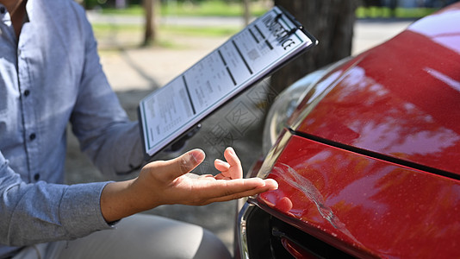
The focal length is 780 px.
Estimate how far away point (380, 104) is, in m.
1.140
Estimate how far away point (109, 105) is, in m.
1.478
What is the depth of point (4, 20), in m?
1.276
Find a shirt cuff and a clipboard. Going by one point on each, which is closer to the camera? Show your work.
Shirt cuff: at (83, 209), depth: about 112.1 cm
Clipboard: at (220, 77), depth: about 123.5 cm
Depths: 112.1 < 123.5
Answer: shirt cuff
